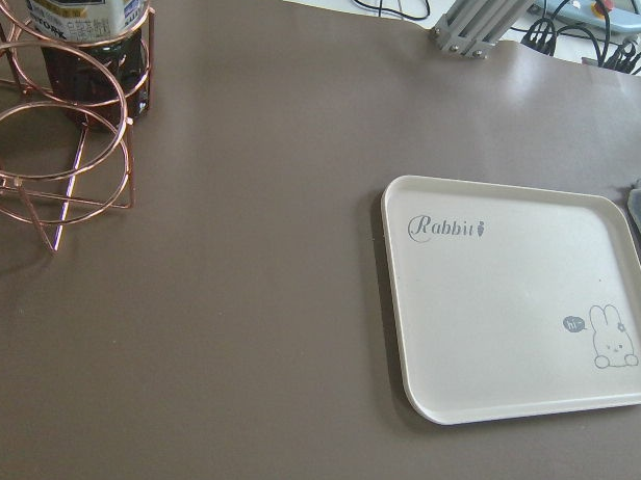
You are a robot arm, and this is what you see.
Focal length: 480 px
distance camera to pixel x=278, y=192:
41.2 centimeters
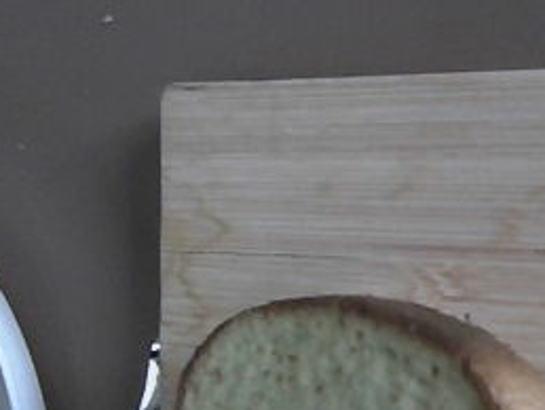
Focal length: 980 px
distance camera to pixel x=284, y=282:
23.4 centimeters
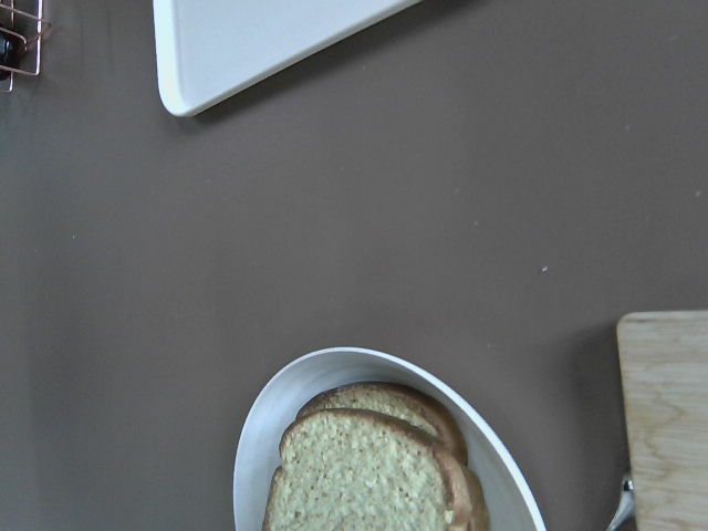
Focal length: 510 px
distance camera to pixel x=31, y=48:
59.3 centimeters
